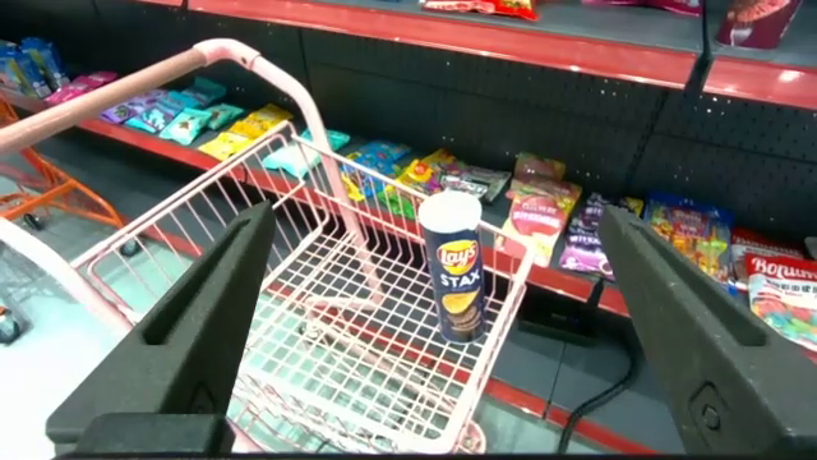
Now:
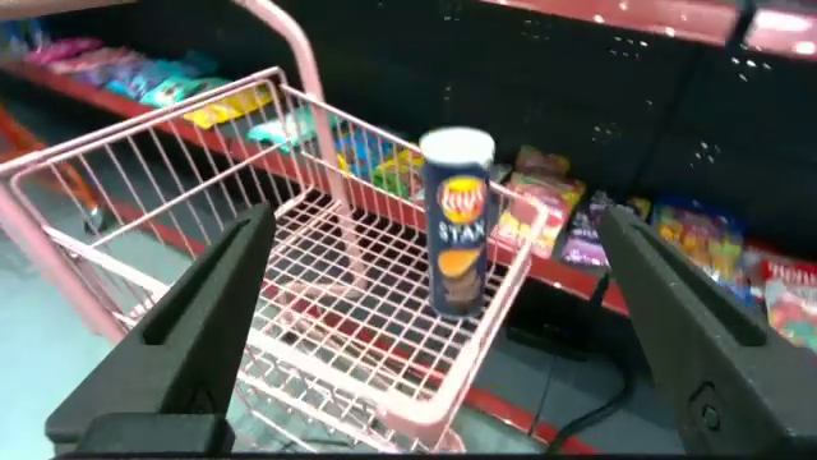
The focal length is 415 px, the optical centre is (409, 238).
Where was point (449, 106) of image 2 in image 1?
[448, 120]
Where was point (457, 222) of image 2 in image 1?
[455, 274]
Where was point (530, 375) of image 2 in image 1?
[541, 363]
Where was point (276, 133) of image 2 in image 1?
[285, 161]
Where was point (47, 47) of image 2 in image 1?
[67, 87]
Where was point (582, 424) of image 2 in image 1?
[591, 406]
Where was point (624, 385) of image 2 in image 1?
[631, 366]
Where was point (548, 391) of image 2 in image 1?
[558, 377]
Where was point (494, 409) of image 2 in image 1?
[510, 398]
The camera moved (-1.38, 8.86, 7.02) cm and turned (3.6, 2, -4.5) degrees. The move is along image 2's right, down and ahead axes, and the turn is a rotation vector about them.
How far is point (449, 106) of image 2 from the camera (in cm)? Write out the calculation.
Same point in image 1: (448, 120)
Lens distortion: small
With the camera's turn undone = (448, 120) rotated by (-3.6, -2, 4.5) degrees = (441, 151)
Shift in y = 151 - 106 = 45 px
Pixels from centre = 151 - 238 = -87 px
Depth = (focal length * move down - pixels from centre * move ahead) / shift = (415 * 8.86 - (-87) * 7.02) / 45 = (3676.9 - (-610.74)) / 45 = 4287.64 / 45 = 95.3 cm
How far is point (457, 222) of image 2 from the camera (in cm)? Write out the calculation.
Same point in image 1: (455, 274)
Lens distortion: small
With the camera's turn undone = (455, 274) rotated by (-3.6, -2, 4.5) degrees = (437, 303)
Shift in y = 303 - 222 = 81 px
Pixels from centre = 303 - 238 = 65 px
Depth = (focal length * move down - pixels from centre * move ahead) / shift = (415 * 8.86 - 65 * 7.02) / 81 = (3676.9 - 456.3) / 81 = 3220.6 / 81 = 39.8 cm
